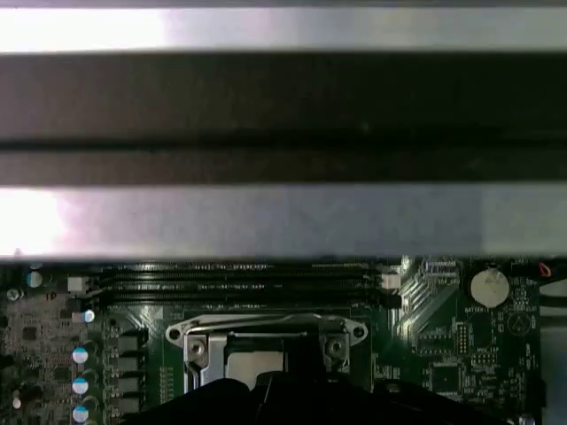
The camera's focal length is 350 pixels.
Please tell me the depth of the spot at (381, 333) as seen from the camera. (in centimeters)
18.1

The spot at (264, 365) is less than 8 cm from camera, true? True or false?
False

From the camera, how far is the spot at (275, 271)? (in centimeters)
17.7

What's the depth to the spot at (33, 307)? (in centimeters)
17.8

Give the depth of the spot at (47, 392) relative to the camera. (in centimeters)
17.8

The spot at (59, 341): less than 40 cm from camera? True or false?
True

Can you tell how far the spot at (280, 305) is from the camera? (in centimeters)
17.8

